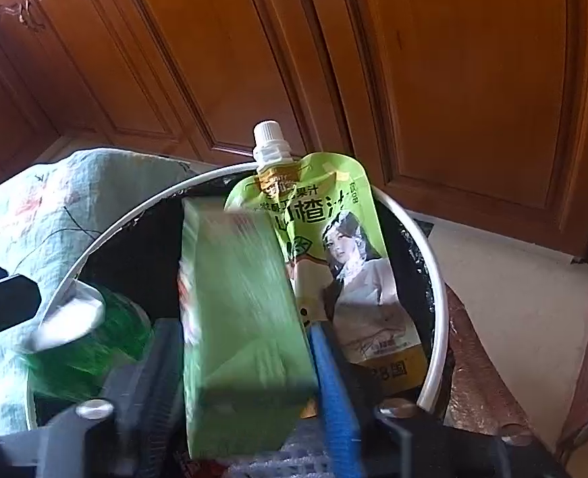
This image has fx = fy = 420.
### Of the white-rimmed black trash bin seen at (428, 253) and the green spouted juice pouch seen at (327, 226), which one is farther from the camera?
My answer is the green spouted juice pouch.

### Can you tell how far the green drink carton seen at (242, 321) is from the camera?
Its depth is about 11 cm.

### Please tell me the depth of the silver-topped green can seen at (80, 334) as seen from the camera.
It's about 16 cm away.

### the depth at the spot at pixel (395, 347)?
It's 17 cm away.

